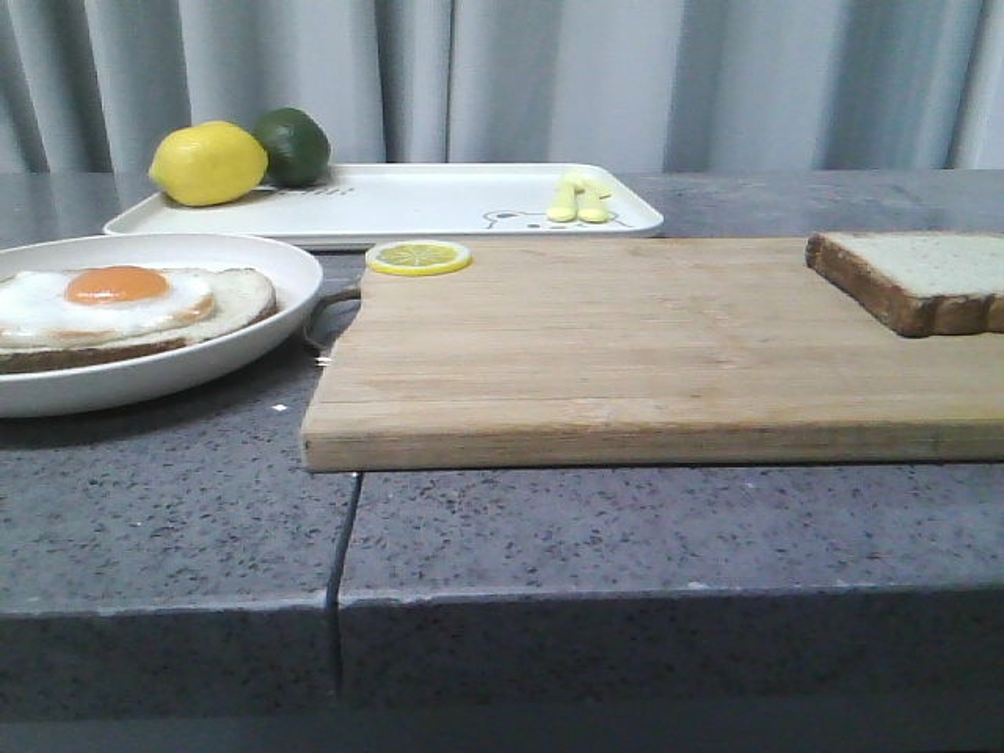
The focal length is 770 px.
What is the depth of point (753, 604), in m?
0.211
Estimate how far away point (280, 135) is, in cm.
65.3
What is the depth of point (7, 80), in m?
0.797
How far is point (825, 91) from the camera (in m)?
0.796
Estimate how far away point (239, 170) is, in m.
0.608
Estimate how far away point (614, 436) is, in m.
0.257
